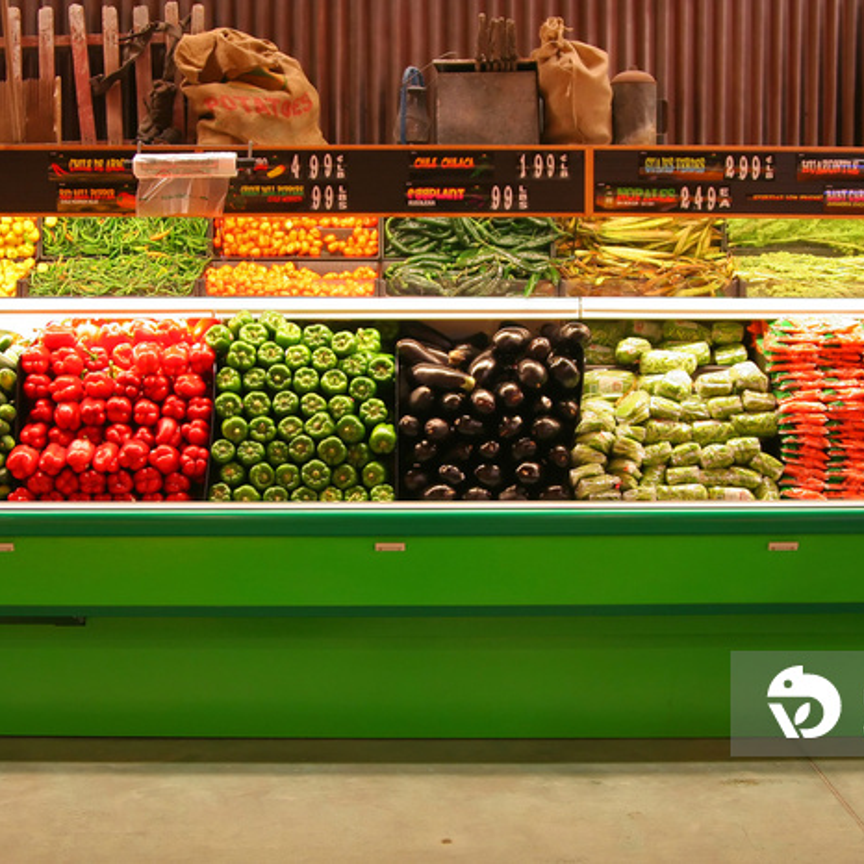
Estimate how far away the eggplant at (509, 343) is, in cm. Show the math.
Endpoints: (492, 338), (531, 338)
Actual span: about 17.8 cm
Apparent span = 531 - 492 = 39 px
Focal length: about 1040 px
Distance = focal length * actual span / apparent span = 1040 * 17.8 / 39 = 474.7 cm
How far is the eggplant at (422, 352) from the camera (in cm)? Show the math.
Endpoints: (396, 342), (449, 365)
Actual span: about 26.7 cm
Apparent span = sqrt((449 - 396)^2 + (365 - 342)^2) = 58 px
Distance = focal length * actual span / apparent span = 1040 * 26.7 / 58 = 478.8 cm
